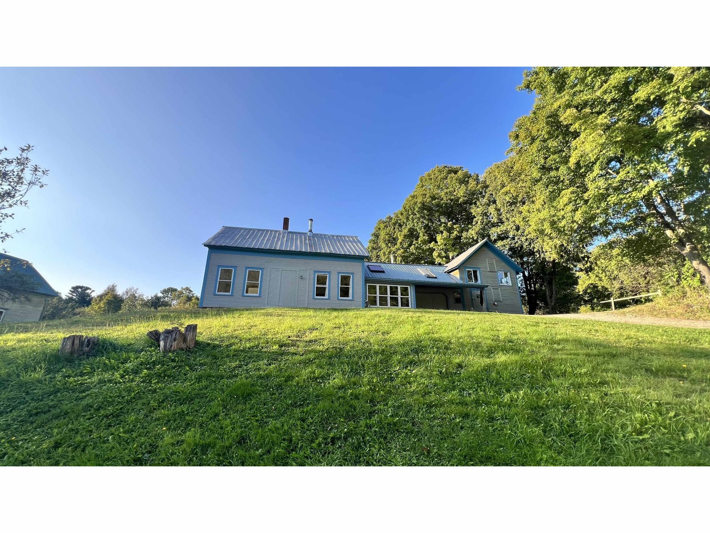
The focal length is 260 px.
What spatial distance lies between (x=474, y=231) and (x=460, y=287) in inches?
333

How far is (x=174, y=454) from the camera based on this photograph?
2.62 meters

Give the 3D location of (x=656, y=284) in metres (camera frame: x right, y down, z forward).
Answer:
(16.27, 0.97, 13.86)

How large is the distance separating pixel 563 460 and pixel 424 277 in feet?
53.5

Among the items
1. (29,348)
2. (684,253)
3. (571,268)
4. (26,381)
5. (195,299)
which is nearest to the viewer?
(26,381)

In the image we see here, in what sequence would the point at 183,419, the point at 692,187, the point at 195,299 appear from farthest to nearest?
the point at 195,299 → the point at 692,187 → the point at 183,419

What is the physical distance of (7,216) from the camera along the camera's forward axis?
7.02 m

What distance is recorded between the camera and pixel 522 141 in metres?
15.2

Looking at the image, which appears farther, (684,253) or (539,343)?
(684,253)

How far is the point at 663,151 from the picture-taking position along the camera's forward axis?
27.6 ft

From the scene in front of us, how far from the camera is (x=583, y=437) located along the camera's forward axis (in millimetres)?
2760

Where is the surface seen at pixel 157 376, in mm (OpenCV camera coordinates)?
(-3230, 1798, 4207)

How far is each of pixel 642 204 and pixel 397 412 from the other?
14.8 metres

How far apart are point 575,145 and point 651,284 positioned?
33.8 ft

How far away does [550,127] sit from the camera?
510 inches

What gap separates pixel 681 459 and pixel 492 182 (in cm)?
2690

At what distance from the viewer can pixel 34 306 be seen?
1545 cm

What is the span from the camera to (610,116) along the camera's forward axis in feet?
32.1

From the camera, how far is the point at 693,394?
346 cm

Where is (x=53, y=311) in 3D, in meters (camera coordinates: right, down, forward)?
(-24.26, 3.59, 20.70)

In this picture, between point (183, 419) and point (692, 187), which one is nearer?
point (183, 419)

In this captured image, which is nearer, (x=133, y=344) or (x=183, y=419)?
(x=183, y=419)

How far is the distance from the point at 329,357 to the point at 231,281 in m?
9.99
